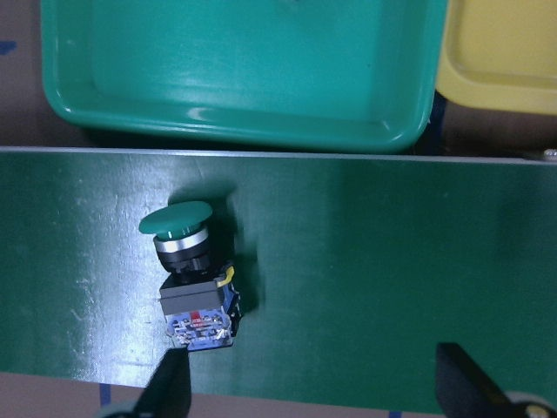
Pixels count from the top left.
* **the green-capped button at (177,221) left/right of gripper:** Left
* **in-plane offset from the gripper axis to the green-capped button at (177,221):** Left: 63 mm and up: 47 mm
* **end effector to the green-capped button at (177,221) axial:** 44 mm
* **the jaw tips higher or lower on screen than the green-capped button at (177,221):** Lower
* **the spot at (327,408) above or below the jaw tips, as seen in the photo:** Below
